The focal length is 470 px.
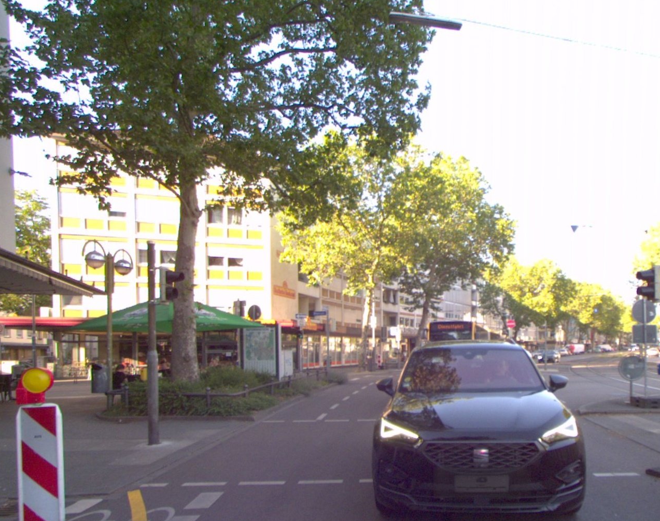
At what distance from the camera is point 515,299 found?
6945cm

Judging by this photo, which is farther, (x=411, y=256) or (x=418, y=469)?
(x=411, y=256)

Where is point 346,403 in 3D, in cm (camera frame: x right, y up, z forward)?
(51, -421, 1360)

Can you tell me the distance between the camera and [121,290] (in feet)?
106

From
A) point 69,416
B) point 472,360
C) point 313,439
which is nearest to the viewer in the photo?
point 472,360

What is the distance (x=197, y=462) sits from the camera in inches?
285

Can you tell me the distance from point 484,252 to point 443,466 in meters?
41.8

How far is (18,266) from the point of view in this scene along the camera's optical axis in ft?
40.5

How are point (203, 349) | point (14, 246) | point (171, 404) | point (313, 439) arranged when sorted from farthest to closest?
1. point (203, 349)
2. point (14, 246)
3. point (171, 404)
4. point (313, 439)

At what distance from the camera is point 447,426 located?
3.77 metres

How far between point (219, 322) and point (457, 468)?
498 inches

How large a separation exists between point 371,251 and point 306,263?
14.7 ft

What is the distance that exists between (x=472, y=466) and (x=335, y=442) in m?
5.40

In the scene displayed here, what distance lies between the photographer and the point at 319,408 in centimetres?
1288

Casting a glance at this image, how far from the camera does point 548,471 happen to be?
3.23m

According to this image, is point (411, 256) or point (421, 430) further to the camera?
point (411, 256)

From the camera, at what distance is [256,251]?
112 ft

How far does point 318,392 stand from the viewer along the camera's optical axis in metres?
16.6

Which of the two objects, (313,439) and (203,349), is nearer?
(313,439)

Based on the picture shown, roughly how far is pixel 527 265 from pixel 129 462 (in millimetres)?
77253

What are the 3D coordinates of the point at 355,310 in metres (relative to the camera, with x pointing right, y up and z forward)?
(2.93, -5.12, 48.81)

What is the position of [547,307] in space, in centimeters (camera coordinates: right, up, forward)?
(3279, -659, 6695)

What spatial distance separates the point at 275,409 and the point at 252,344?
17.3ft
